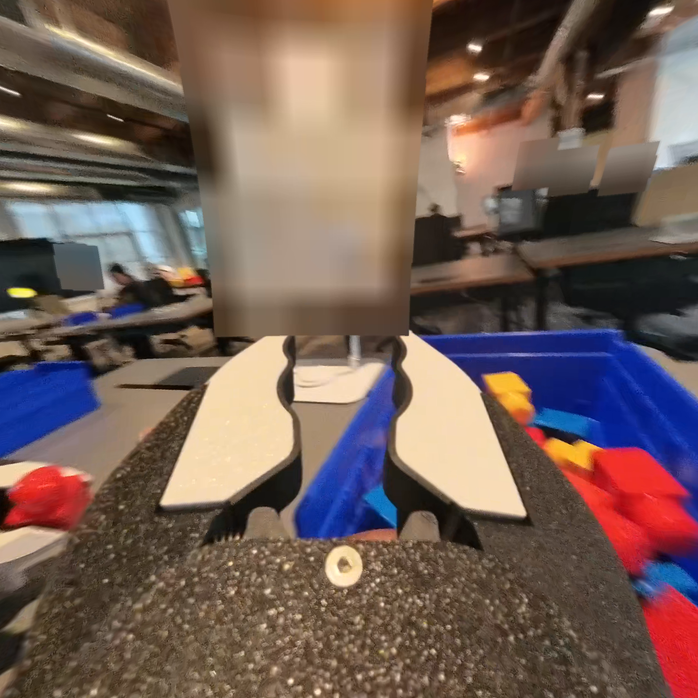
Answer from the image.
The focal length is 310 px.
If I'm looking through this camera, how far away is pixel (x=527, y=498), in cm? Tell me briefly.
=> Around 6.3 cm.
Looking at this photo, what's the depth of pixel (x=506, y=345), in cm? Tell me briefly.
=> 35.4 cm from the camera.
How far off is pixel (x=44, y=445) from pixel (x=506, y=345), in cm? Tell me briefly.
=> ~75.0 cm
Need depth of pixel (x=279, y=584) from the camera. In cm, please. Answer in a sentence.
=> I'd estimate 4.6 cm.
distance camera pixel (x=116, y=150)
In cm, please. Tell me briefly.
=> About 464.5 cm from the camera.
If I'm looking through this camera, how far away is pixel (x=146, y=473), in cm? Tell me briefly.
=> Approximately 6.5 cm.
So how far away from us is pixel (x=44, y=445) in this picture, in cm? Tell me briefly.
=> About 52.5 cm.
